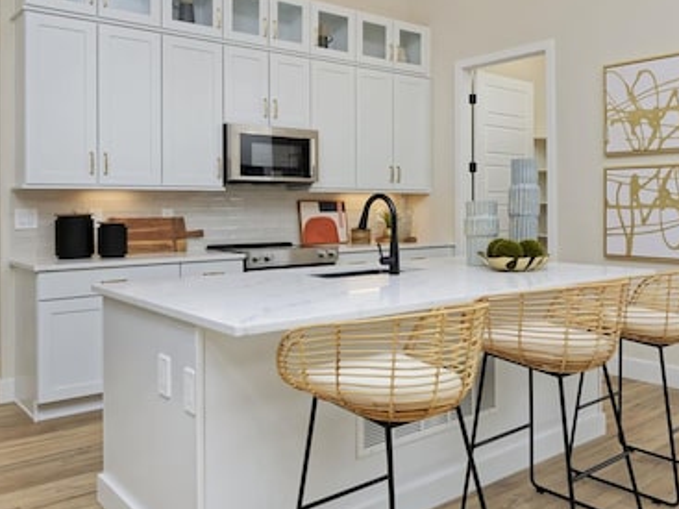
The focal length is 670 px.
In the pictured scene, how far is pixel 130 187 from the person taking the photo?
4.29m

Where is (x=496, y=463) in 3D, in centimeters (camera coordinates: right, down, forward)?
(65, 86, 278)

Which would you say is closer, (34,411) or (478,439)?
(478,439)

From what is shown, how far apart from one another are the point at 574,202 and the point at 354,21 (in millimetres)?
2220

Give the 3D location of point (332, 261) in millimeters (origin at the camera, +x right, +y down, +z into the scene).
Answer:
(-43, 46, 4746)

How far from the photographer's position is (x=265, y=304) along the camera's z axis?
2026mm

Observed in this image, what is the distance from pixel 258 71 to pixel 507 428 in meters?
3.06

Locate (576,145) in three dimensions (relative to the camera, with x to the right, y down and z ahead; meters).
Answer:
(1.66, -0.76, 4.51)

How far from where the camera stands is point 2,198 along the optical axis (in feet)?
13.8

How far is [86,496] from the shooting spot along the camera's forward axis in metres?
2.82

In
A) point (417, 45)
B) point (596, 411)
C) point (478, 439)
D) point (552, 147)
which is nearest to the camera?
point (478, 439)

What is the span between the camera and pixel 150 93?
4.29 m

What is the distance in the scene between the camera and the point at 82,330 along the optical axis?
3920mm

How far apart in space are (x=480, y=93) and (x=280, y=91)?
1729 mm

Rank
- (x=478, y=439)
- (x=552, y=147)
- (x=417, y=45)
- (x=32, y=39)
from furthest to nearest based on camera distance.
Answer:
(x=417, y=45), (x=552, y=147), (x=32, y=39), (x=478, y=439)

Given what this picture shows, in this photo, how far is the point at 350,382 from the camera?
1.80 metres

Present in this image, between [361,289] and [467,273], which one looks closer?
[361,289]

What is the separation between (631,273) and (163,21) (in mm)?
3208

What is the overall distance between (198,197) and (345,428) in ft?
9.65

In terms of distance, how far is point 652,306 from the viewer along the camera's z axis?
113 inches

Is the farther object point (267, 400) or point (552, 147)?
point (552, 147)

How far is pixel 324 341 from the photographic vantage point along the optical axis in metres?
2.24

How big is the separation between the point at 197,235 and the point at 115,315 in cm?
229
